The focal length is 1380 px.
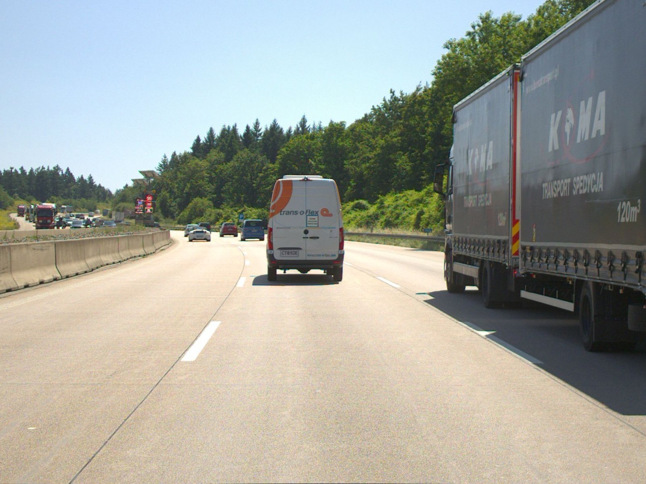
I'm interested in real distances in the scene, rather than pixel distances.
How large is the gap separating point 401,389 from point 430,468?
4.21m

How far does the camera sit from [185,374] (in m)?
14.2

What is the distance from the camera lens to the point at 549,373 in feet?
47.6

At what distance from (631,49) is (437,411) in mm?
5088

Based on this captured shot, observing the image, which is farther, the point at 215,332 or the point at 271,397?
the point at 215,332

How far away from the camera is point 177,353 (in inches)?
649

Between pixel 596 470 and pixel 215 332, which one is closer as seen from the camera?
pixel 596 470

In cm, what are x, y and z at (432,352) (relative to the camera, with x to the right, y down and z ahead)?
(134, 133, 1685)

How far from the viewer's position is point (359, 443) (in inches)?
383

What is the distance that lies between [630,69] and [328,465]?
24.2 feet

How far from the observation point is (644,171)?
1398 cm

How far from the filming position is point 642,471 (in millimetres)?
8718

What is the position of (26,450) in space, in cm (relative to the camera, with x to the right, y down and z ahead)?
(-200, 139, 931)

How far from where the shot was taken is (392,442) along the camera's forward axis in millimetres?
9790

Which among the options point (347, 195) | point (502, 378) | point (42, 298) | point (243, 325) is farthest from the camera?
point (347, 195)

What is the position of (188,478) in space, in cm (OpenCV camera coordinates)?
(-82, 143, 844)

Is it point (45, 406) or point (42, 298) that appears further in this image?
point (42, 298)

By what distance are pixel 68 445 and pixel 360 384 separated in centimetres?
440

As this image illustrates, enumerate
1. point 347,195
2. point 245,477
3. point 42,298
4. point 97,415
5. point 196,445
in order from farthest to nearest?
point 347,195 > point 42,298 > point 97,415 > point 196,445 > point 245,477

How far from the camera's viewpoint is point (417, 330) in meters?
20.0

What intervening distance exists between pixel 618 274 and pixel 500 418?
4.42 metres

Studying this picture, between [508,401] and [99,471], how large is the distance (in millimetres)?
4613

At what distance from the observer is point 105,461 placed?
351 inches
